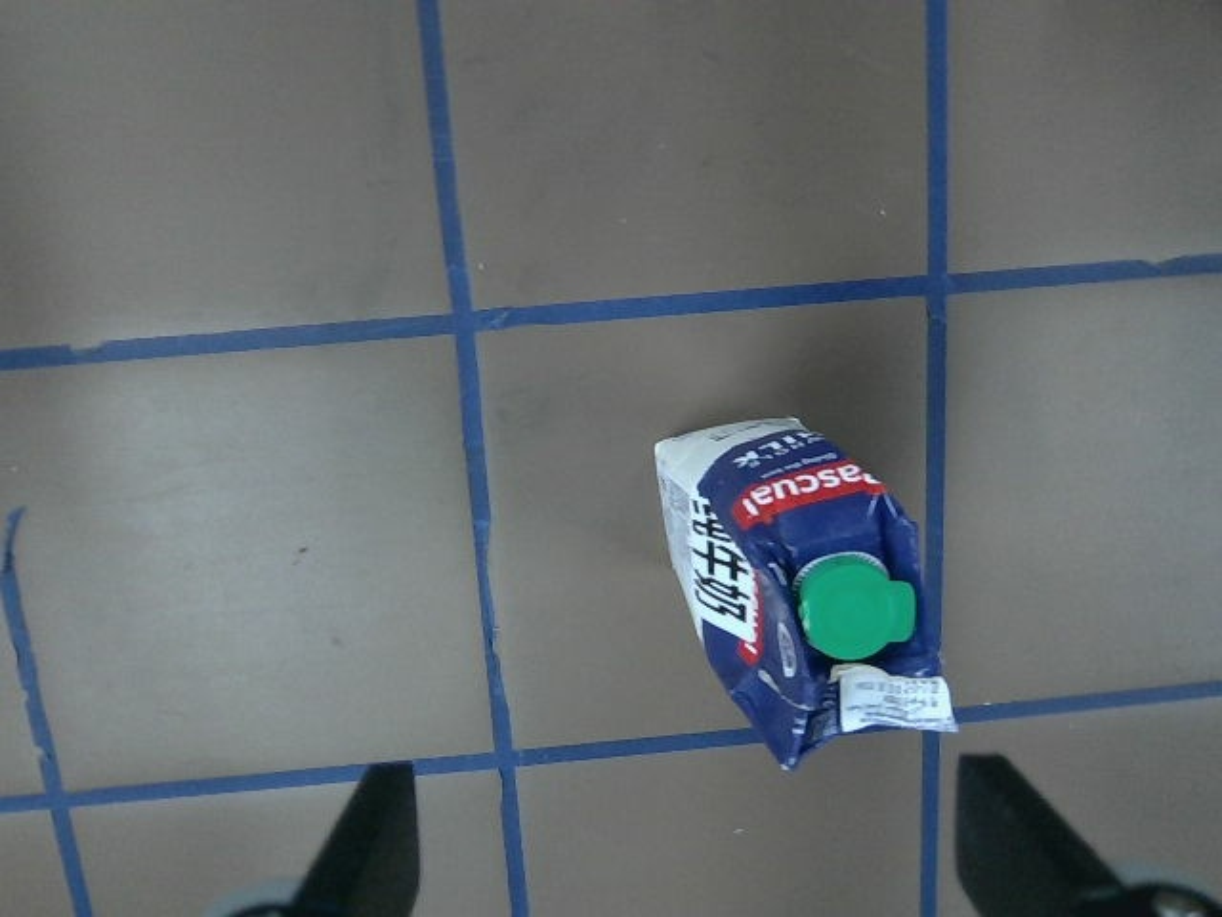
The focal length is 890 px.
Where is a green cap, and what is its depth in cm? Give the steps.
Position in the image: (854, 610)
Endpoints: (799, 607), (913, 607)
Span in the image = 913 − 799 = 114 px
Physical span ≈ 3.5 cm
Depth = focal length × physical span / span in the image = 890 × 3.5 / 114 = 27.3 cm
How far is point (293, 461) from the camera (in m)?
0.45
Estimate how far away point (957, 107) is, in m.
0.43
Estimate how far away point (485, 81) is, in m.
0.41
